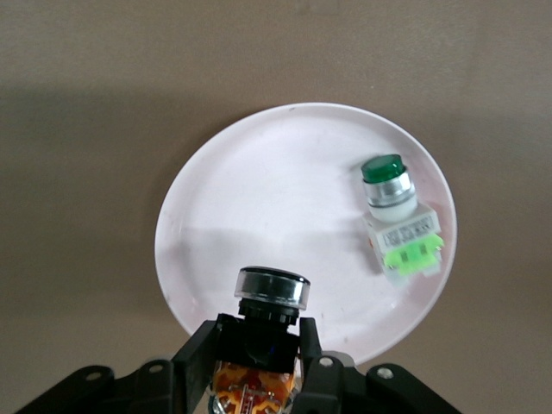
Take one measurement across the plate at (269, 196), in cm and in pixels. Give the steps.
True size ≈ 17.7 cm
Edges: (164, 200), (453, 253)
Size in pixels = √((453 − 164)² + (253 − 200)²) = 294 px
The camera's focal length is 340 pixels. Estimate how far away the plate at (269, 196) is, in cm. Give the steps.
Depth = focal length × true size / size in pixels = 340 × 17.7 / 294 = 20.5 cm
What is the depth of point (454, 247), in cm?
20.6
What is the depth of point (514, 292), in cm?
24.7
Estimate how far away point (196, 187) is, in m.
0.191
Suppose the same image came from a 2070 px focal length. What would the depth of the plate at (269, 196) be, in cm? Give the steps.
Depth = focal length × true size / size in pixels = 2070 × 17.7 / 294 = 124.6 cm
